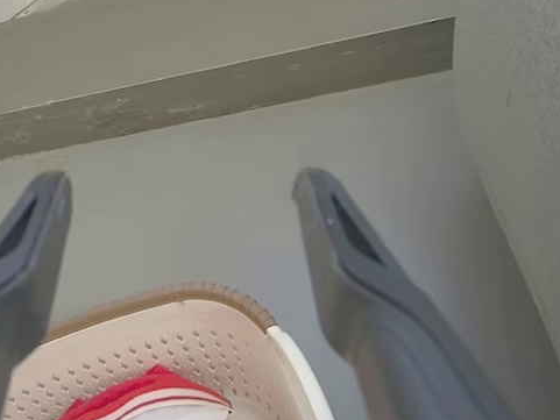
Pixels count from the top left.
Prompt: Going by depth from the camera, is the raised step @ (139, 51) the nearer one relative to the surface at (488, 291)?
Response: no

Prompt: I'd like the distance from the camera to the surface at (270, 14). Report lengths in cm.
Response: 67.8cm

Prompt: how far away is the surface at (184, 247) from the camera in this shot
Report lengths in cm.
Response: 57.5cm

Prompt: What depth does the camera see the surface at (348, 344) at, in cm?
Response: 9.1cm

Prompt: distance from camera to the surface at (148, 50), in cm?
Response: 67.5cm

Prompt: What's the distance to the surface at (452, 11) from the camera position, in cm?
Response: 62.4cm

Prompt: How far back from the lens is the surface at (479, 306), in cm?
Response: 49.5cm

